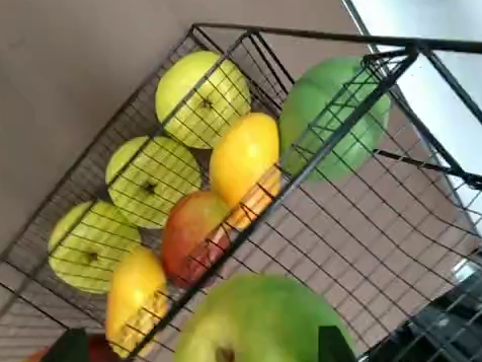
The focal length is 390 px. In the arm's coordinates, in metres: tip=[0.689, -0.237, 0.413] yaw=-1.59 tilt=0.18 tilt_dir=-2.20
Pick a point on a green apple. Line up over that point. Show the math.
Green apple: pixel (251, 361)
Spot straight below the gripper: (194, 256)
Error right in the picture ≈ 0.016 m
Error up in the picture ≈ -0.009 m
Picture right, in the arm's axes = (cos(yaw), sin(yaw)) = (cos(-1.59), sin(-1.59)) = (-0.019, -1.000)
Picture up, in the arm's axes = (-sin(yaw), cos(yaw)) = (1.000, -0.019)
Move = error right * picture right + error up * picture up = 0.016 * (-0.019, -1.000) + (-0.009) * (1.000, -0.019) = (-0.009, -0.016) m
New position = tip + move = (0.689, -0.237) + (-0.009, -0.016) = (0.680, -0.253) m
Length of the move = sqrt((-0.009)^2 + (-0.016)^2) = 0.018 m
Lined up to begin with (within 0.02 m)? 0.018 < 0.02, so yes
